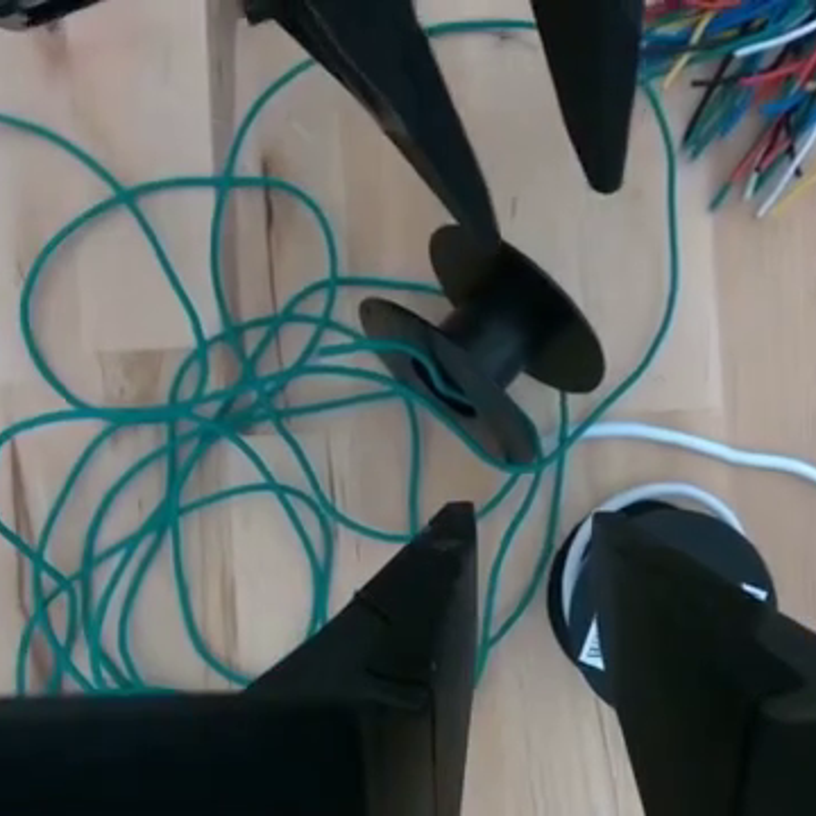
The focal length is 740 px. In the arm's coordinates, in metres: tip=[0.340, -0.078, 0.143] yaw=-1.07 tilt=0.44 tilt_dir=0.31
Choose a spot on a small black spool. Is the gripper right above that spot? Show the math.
Small black spool: at (513, 329)
Where the gripper would land: (461, 494)
Error right in the image: about 0.008 m
Error up in the image: about 0.046 m
Image right, in the arm's axes = (cos(yaw), sin(yaw)) = (cos(-1.07), sin(-1.07)) = (0.480, -0.877)
Image up, in the arm's axes = (-sin(yaw), cos(yaw)) = (0.877, 0.480)
Move = error right * image right + error up * image up = 0.008 * (0.480, -0.877) + 0.046 * (0.877, 0.480) = (0.044, 0.015) m
Target = tip + move = (0.340, -0.078) + (0.044, 0.015) = (0.384, -0.063) m
Length of the move = sqrt(0.044^2 + 0.015^2) = 0.046 m
Lined up (within 0.02 m)? 0.046 >= 0.02, so no
